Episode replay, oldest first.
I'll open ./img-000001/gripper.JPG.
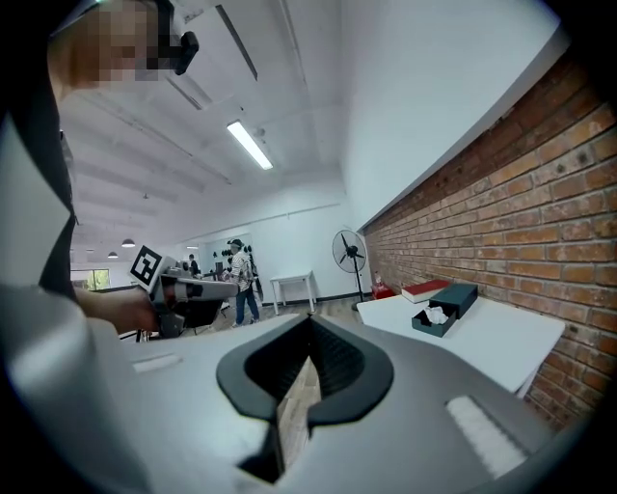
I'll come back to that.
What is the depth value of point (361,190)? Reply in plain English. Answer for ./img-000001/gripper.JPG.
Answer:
Depth: 199 cm.
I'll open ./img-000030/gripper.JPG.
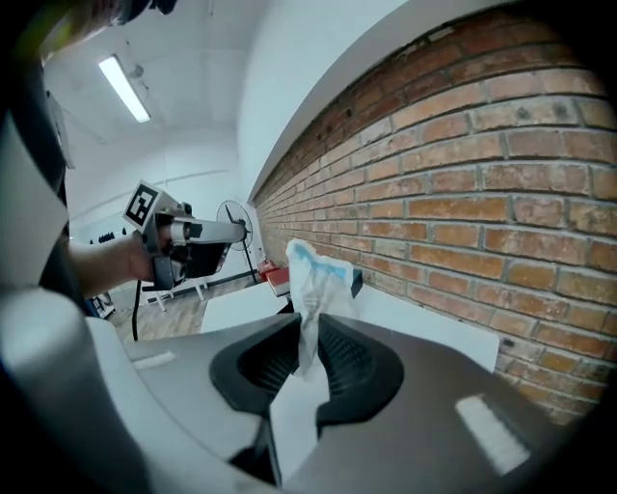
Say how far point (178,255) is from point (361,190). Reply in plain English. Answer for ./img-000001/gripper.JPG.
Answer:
Looks like 582 cm.
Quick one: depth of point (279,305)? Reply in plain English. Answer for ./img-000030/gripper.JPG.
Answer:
Approximately 50 cm.
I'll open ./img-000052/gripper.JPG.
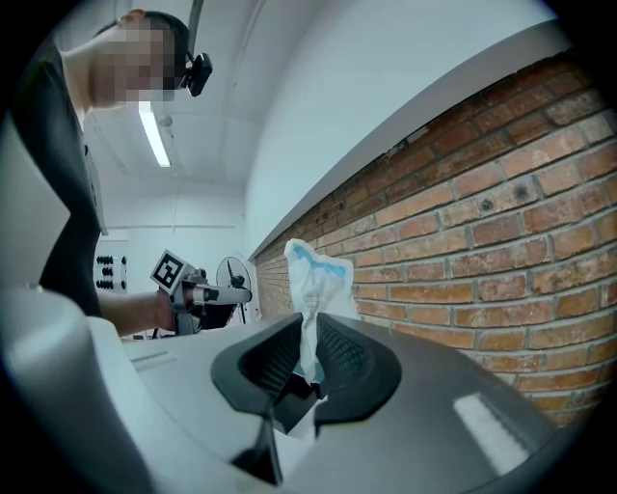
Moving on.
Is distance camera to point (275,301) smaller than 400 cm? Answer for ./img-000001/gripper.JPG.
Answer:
yes
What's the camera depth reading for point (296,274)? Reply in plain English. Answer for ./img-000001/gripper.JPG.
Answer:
Roughly 311 cm from the viewpoint.
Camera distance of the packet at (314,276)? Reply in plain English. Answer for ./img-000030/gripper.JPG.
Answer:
About 12 cm.
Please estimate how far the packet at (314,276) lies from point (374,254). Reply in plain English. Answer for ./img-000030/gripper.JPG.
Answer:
Around 42 cm.
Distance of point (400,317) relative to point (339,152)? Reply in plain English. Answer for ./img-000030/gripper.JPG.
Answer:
I'd say 58 cm.
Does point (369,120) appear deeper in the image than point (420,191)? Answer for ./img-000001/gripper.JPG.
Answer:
yes
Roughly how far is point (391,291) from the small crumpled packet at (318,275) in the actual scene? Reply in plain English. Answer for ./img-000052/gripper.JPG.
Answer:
It's about 39 cm.
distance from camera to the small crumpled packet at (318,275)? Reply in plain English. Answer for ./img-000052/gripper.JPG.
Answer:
It's 12 cm away.
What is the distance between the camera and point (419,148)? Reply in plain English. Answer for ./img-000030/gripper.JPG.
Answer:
Depth: 26 cm.
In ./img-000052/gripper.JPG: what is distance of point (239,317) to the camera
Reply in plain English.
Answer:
Close to 246 cm.
